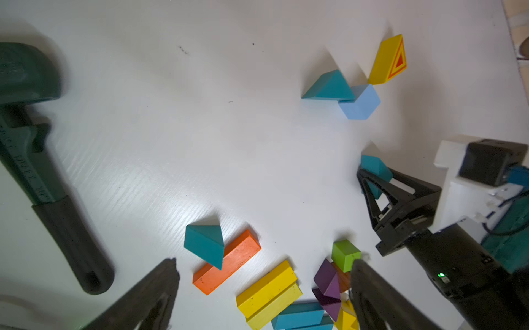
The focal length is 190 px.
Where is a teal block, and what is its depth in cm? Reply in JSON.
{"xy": [329, 87], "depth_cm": 20.3}
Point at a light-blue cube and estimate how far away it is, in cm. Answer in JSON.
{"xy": [359, 108], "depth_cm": 22.2}
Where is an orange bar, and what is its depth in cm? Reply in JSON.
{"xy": [208, 278], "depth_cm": 23.1}
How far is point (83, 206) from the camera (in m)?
0.184
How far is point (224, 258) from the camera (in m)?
0.232
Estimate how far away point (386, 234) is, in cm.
22.7
